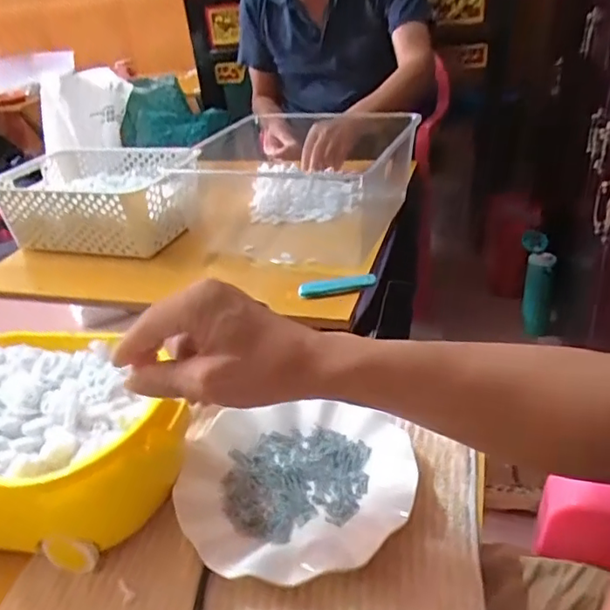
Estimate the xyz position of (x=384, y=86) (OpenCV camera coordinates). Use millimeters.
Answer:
(178, -490, 1282)

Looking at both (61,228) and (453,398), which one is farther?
(61,228)

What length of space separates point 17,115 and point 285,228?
201.2 centimetres

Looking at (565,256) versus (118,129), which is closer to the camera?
(565,256)

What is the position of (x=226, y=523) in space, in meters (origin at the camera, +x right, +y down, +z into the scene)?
(-0.059, 0.164, 0.423)

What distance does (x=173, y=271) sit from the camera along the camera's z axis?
862 millimetres

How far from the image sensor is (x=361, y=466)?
0.456 meters

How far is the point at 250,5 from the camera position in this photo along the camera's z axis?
1.317m

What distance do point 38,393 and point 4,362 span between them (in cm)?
7.0

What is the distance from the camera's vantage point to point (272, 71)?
1.422m

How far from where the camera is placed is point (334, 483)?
44.9 centimetres

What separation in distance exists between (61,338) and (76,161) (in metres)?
0.614

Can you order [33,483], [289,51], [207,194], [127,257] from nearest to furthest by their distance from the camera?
[33,483] → [127,257] → [207,194] → [289,51]

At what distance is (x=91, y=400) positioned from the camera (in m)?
0.424

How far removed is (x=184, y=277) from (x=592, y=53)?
42.16 inches

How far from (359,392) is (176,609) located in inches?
7.57

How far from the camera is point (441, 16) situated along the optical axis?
61.13 inches

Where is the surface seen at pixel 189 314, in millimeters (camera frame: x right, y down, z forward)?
(-69, 6, 337)

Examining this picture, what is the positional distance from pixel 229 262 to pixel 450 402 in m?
0.522

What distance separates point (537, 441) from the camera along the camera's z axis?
1.176 ft

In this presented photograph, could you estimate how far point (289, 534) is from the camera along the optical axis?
41.2 cm

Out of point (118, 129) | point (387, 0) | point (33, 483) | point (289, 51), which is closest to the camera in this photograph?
point (33, 483)

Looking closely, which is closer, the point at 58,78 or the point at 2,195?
the point at 2,195
